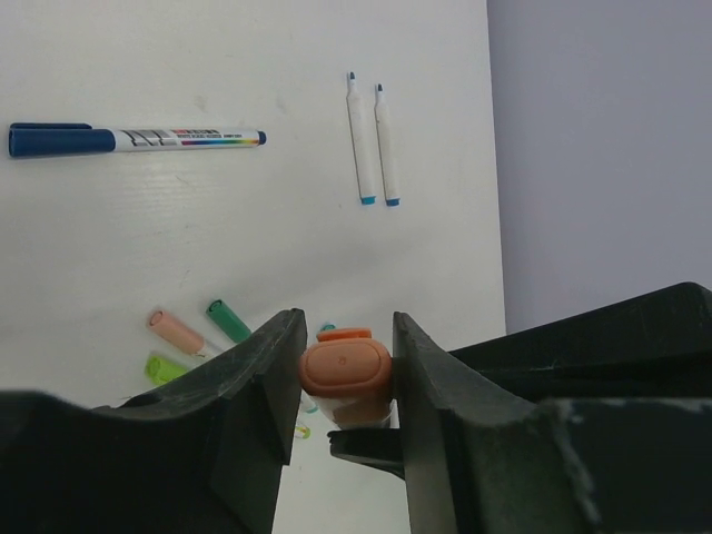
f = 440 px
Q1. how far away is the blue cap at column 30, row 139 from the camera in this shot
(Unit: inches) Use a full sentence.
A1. From the viewpoint of this photo, the blue cap at column 30, row 139 is 7.1in away.

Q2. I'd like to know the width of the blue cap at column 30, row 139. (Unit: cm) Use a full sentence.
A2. The blue cap at column 30, row 139 is roughly 1.4cm across.

